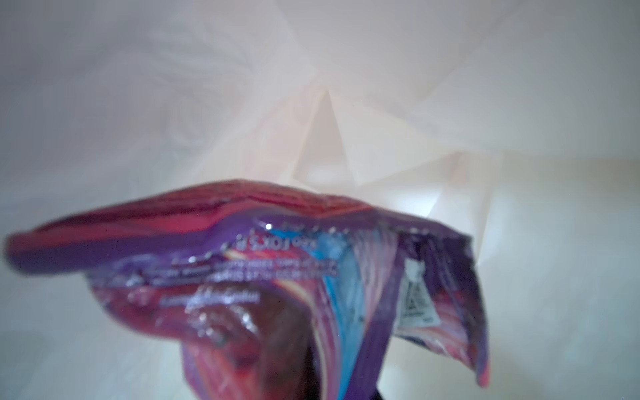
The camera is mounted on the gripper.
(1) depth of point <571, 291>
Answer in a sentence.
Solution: Point <571, 291> is at a depth of 16.8 cm.
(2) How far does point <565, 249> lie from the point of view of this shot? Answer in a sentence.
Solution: Seen from the camera, point <565, 249> lies at a depth of 18.3 cm.
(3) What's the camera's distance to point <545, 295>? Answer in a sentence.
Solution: The depth of point <545, 295> is 17.3 cm.
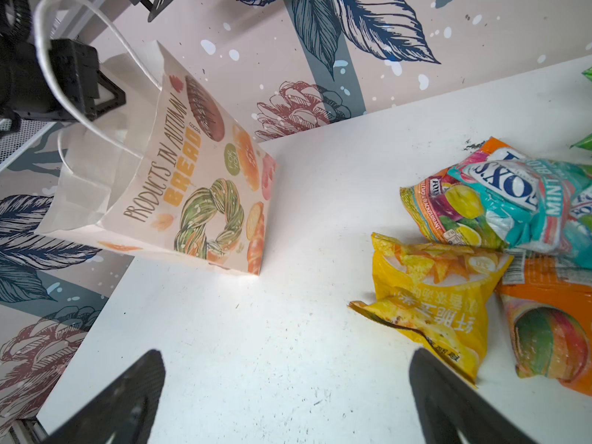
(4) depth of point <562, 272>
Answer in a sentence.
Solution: Point <562, 272> is at a depth of 22.3 cm.
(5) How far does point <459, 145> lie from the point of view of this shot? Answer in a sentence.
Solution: Seen from the camera, point <459, 145> lies at a depth of 38.9 cm.
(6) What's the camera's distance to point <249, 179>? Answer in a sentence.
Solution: The depth of point <249, 179> is 41.0 cm.
